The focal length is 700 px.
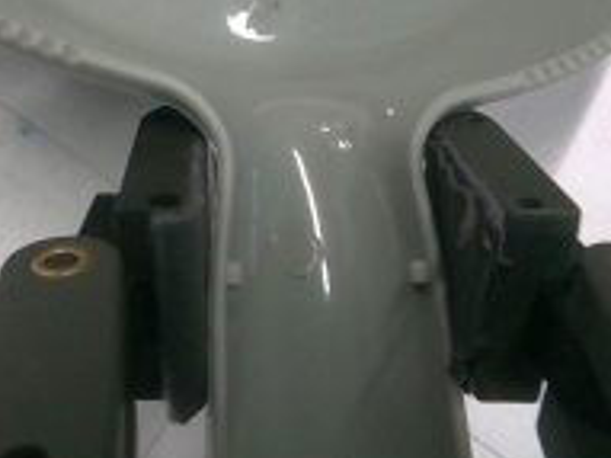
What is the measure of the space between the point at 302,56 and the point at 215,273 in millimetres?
56

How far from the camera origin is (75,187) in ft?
0.394

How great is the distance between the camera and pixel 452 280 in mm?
86

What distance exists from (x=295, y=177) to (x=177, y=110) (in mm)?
20

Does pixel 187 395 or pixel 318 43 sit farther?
pixel 318 43

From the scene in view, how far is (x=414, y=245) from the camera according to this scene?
8.8cm

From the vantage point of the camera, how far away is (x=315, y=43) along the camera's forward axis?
127mm

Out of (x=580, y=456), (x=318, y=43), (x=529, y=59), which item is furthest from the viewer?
(x=318, y=43)

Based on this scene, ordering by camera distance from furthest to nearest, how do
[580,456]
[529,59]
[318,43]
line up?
[318,43] → [529,59] → [580,456]

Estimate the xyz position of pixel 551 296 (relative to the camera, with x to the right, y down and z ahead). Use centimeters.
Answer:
(2.7, 0.7, 7.8)

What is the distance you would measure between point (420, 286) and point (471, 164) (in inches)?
0.63

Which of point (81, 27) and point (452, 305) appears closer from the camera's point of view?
point (452, 305)

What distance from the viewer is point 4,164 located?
11.8 centimetres

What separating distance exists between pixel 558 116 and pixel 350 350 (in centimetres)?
8.8

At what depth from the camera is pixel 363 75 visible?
11.8 cm

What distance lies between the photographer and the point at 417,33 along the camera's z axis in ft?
0.438

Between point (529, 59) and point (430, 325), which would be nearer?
point (430, 325)

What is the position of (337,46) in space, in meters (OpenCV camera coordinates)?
(0.006, -0.034, 0.128)

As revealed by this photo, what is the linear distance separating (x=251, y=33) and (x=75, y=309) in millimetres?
74

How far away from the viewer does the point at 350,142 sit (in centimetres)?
9.4

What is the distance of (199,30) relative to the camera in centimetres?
12.1

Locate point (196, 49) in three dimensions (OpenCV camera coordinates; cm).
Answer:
(-1.9, -3.1, 12.0)

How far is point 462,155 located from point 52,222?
0.233 ft
